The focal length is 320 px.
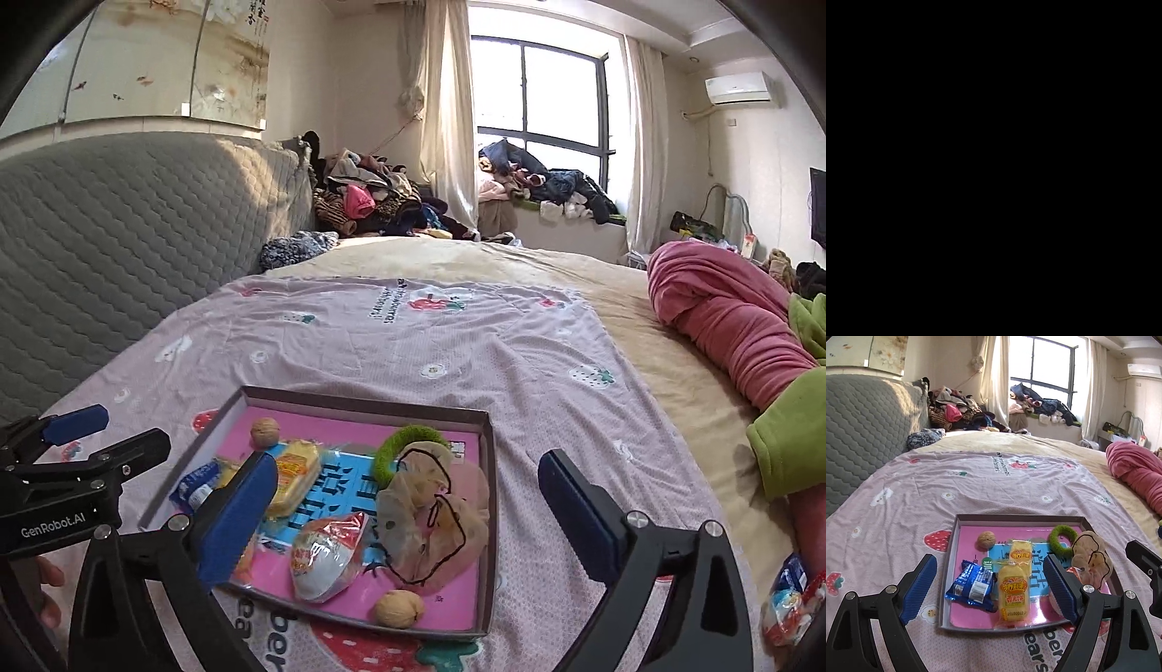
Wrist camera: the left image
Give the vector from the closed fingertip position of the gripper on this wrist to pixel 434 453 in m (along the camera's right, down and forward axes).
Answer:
(0.018, 0.034, 0.106)

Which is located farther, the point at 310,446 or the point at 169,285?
the point at 169,285

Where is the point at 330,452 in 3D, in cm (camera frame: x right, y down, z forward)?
(-8.3, 9.5, 31.6)

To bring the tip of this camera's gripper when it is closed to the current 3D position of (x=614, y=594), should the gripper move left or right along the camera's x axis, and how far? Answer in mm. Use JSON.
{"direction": "right", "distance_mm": 40}

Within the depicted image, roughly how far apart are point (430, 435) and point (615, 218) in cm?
286.9

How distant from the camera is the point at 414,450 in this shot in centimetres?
23.8

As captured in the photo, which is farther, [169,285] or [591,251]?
[591,251]

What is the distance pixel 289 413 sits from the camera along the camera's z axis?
364 mm

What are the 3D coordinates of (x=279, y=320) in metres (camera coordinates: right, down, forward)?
(-0.257, -0.080, 0.583)

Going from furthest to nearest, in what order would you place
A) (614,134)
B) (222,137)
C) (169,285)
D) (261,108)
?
1. (614,134)
2. (261,108)
3. (222,137)
4. (169,285)

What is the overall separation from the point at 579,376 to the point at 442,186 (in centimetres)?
211.2

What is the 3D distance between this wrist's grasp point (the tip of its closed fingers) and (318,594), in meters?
0.13

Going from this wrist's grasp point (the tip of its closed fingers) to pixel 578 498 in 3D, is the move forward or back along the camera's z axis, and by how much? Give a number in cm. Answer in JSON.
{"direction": "back", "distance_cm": 5.1}

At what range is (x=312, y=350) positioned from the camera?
1.578ft

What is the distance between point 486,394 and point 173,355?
54.3 centimetres

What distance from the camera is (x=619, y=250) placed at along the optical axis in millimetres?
2239

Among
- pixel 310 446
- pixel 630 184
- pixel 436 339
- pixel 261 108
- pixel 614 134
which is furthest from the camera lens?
pixel 614 134

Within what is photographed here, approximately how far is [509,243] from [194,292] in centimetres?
193.9

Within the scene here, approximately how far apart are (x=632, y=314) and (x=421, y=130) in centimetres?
217.2

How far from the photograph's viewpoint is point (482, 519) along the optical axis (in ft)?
0.68

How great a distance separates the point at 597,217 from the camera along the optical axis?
7.055 ft

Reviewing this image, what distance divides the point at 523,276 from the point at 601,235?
2017 millimetres

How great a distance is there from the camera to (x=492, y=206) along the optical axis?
7.364 ft

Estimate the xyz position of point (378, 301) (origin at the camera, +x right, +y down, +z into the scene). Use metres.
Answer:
(-0.067, -0.126, 0.663)

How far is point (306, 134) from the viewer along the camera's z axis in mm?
1549

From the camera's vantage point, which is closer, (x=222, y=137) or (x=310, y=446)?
(x=310, y=446)

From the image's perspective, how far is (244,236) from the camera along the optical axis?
3.246 feet
